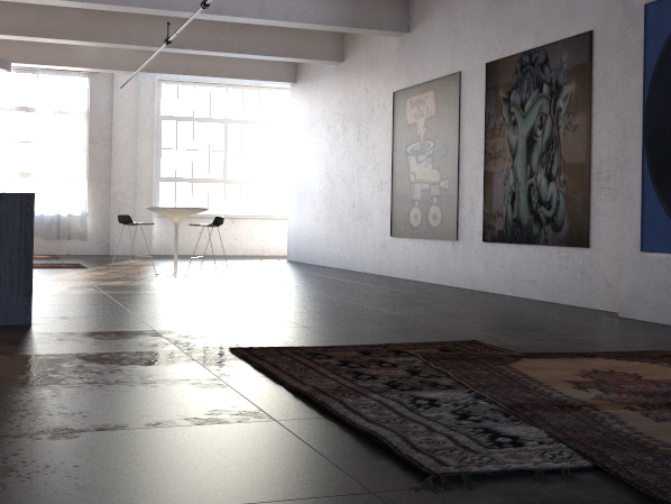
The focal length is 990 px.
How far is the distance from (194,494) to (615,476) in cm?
132

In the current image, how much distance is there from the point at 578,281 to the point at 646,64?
2385 millimetres

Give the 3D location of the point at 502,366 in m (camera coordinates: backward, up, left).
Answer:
(-5.33, -0.61, -0.90)

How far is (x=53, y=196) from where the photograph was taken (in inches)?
807

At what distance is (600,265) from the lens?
30.6 ft

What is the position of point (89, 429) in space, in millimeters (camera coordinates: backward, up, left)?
(-3817, -662, 919)

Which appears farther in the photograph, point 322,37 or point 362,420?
point 322,37

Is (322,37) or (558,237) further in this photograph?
(322,37)

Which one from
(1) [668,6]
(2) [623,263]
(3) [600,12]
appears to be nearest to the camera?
(1) [668,6]

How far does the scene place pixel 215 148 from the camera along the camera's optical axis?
21.9 meters

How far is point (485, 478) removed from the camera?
10.2ft

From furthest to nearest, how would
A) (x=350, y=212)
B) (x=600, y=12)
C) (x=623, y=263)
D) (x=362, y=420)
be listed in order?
(x=350, y=212) > (x=600, y=12) > (x=623, y=263) > (x=362, y=420)

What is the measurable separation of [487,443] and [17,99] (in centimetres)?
1873

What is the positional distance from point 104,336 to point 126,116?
14832 mm

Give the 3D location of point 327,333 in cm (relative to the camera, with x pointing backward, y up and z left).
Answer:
(-705, -58, 6)

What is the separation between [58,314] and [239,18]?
6265 mm

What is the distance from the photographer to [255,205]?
22.3 m

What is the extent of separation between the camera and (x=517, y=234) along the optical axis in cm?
1085

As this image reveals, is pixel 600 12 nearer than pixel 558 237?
Yes

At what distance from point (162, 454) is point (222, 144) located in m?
18.9

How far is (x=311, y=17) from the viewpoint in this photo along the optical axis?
1343cm

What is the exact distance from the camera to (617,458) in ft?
10.5

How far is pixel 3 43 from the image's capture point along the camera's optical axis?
1765 centimetres
